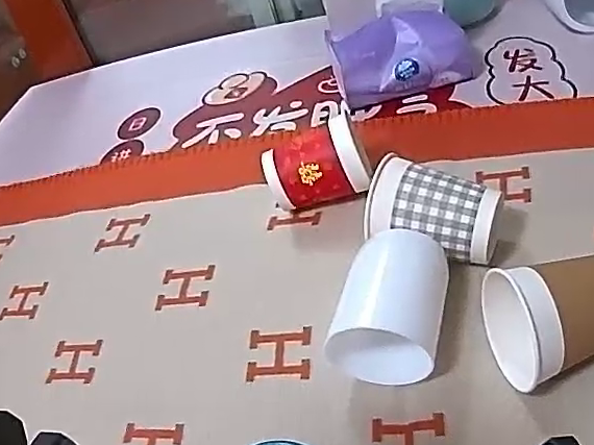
If this picture were rotated 90 degrees clockwise, which of the brown cup seen at (563, 318) or the checked cup seen at (432, 206) would be further left?
[A] the checked cup
[B] the brown cup
B

With pixel columns counted from the left edge, is the brown cup seen at (563, 318)'s column minus the centre column negative or positive?
[A] positive
[B] negative
A

If the brown cup seen at (563, 318) and the checked cup seen at (432, 206) swapped places, which way would the checked cup seen at (432, 206) have to move across the image, left or right?
[A] right
[B] left
A

To switch this shot from landscape to portrait, suppose you rotate it a quarter turn to the left, counterclockwise. Would the red cup seen at (316, 175) then sit above or below the checked cup seen at (432, 206)?
[A] above
[B] below
B

If a second camera were placed far out along the first camera's view direction, facing back at it, which object would it see as more distant, the brown cup seen at (563, 318) or the red cup seen at (316, 175)?
[A] the red cup
[B] the brown cup
B

If you crop this photo a little at a time from the bottom edge, which of the red cup seen at (316, 175) or the white cup seen at (389, 321) gets cut off first?
[A] the white cup
[B] the red cup
A

